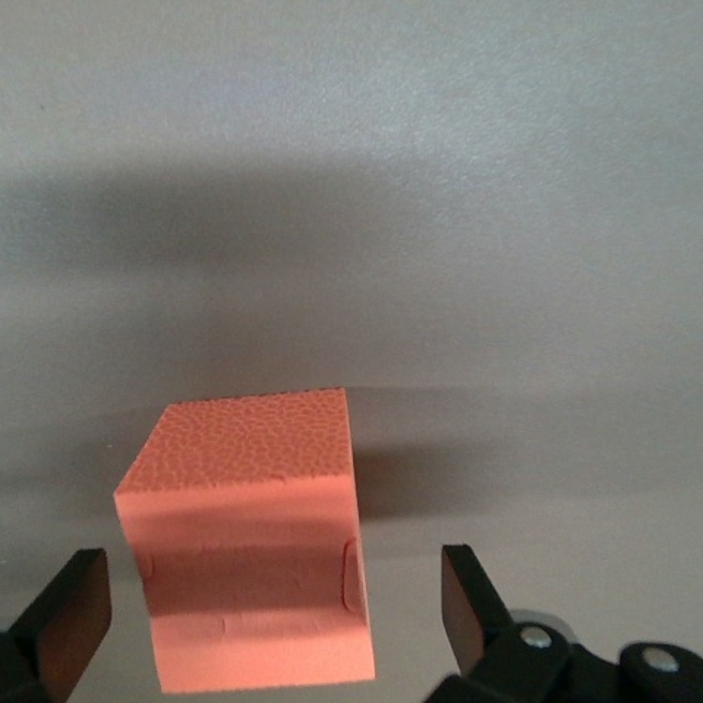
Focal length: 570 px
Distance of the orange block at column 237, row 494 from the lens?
Roughly 13.2 cm from the viewpoint.
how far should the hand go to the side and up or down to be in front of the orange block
Move 0.7 cm left and 3.1 cm up to align with the orange block.
